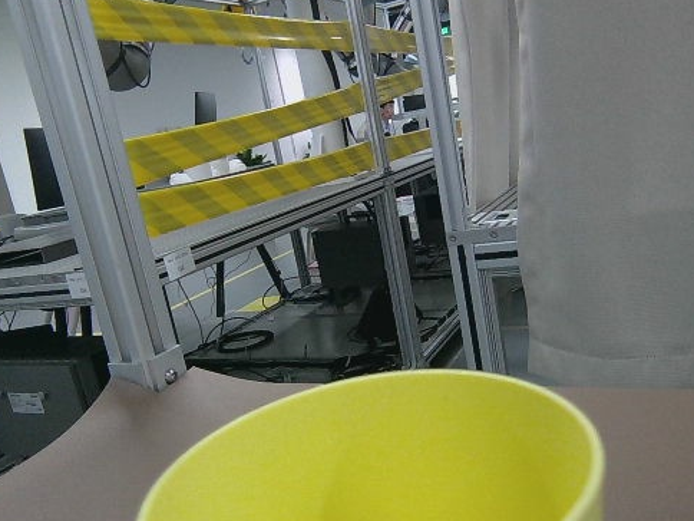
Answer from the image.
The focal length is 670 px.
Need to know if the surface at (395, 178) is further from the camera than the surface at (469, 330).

Yes

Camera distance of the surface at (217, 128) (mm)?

1564 millimetres

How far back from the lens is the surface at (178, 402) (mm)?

396 millimetres

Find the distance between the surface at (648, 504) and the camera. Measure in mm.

229 millimetres

